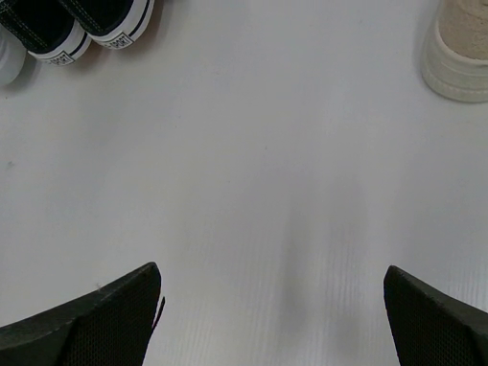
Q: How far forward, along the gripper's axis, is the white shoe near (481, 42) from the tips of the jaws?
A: The white shoe near (481, 42): 6.7 in.
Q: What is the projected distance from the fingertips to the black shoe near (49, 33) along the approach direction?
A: Close to 10.9 in.
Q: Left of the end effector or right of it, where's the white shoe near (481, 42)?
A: Right.
